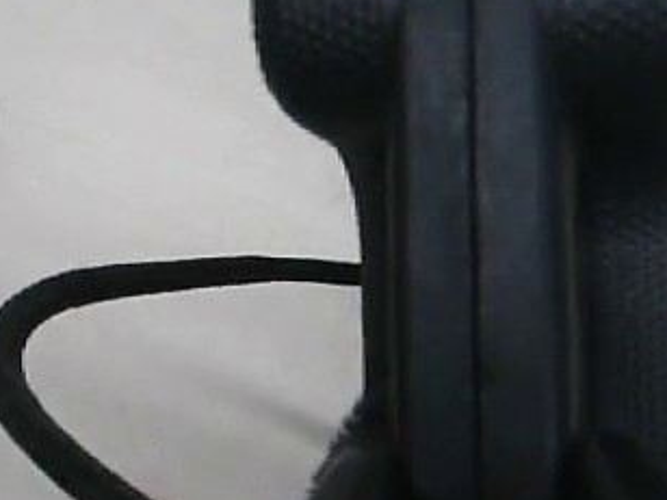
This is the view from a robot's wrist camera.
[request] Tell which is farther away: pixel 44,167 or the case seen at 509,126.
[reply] pixel 44,167
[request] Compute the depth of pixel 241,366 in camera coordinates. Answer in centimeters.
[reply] 33.3 centimeters
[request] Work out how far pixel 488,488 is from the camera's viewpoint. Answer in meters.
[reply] 0.107 meters
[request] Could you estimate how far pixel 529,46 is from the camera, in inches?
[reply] 4.4 inches
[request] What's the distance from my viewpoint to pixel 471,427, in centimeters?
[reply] 10.8 centimeters
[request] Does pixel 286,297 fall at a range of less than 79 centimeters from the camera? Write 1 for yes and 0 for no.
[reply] 1
